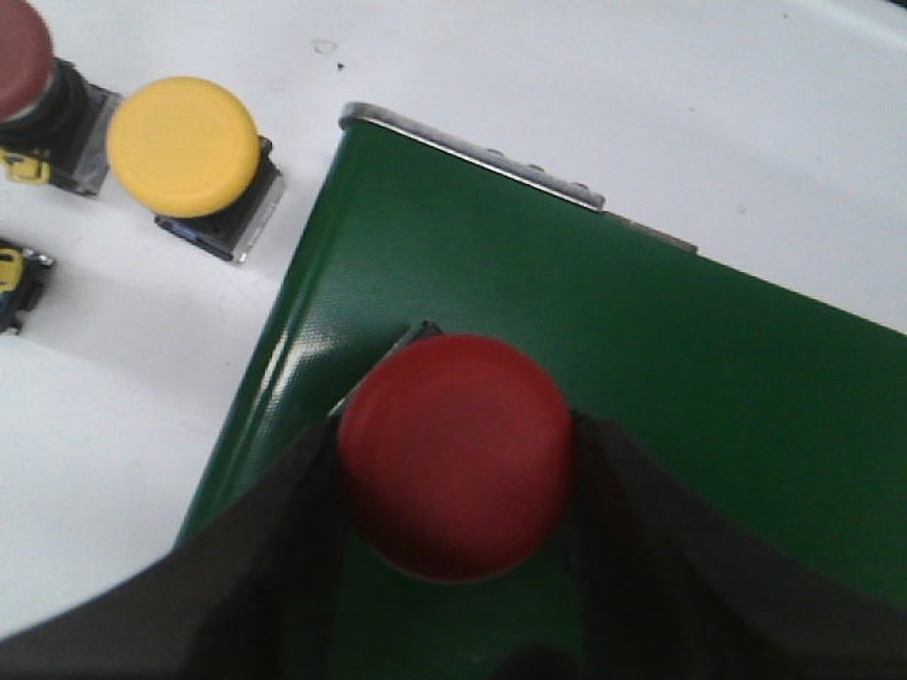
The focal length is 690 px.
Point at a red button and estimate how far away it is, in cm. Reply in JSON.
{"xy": [455, 442], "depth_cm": 11.5}
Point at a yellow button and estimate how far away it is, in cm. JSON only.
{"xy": [180, 138], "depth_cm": 18.5}
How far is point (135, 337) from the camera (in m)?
0.25
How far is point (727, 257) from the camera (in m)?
0.28
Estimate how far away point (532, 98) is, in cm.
28.0
